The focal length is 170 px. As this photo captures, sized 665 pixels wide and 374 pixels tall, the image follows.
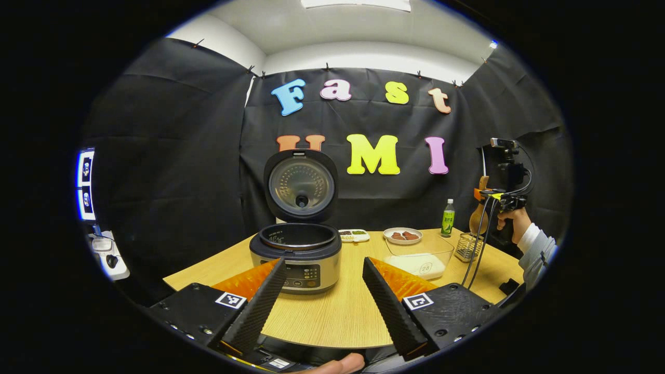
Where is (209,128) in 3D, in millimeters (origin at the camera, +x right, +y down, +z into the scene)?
(-740, -419, 725)

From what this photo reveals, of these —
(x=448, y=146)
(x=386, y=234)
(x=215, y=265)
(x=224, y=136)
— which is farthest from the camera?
(x=448, y=146)

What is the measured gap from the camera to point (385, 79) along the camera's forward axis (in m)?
0.96

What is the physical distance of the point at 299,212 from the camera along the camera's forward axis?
1.651 feet

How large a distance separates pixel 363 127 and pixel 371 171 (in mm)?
343

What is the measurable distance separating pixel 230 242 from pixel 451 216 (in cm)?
130.9

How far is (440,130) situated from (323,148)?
2.885 feet

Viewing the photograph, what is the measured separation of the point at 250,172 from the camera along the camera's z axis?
1.01 m

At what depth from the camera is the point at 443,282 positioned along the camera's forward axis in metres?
0.31

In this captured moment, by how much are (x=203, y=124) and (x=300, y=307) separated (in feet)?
3.55

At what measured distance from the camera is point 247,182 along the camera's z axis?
1.02 m

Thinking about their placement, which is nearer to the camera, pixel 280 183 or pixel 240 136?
pixel 280 183

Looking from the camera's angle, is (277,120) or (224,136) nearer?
(224,136)

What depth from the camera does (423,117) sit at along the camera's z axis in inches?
37.89

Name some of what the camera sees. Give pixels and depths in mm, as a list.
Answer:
- chopstick holder (466,248): 397 mm
- rice cooker (296,254): 305 mm

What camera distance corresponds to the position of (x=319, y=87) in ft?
3.31

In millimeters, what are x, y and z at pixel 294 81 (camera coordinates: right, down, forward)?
(-291, -942, 997)

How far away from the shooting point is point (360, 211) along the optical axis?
104.0 cm
